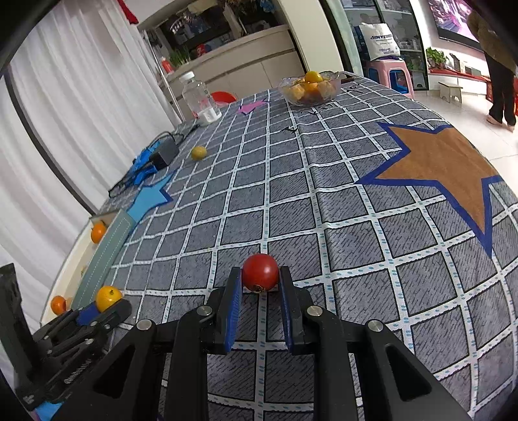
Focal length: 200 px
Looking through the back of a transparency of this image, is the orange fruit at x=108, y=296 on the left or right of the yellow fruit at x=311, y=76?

right

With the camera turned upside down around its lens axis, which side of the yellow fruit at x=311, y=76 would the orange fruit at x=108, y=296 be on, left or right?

right

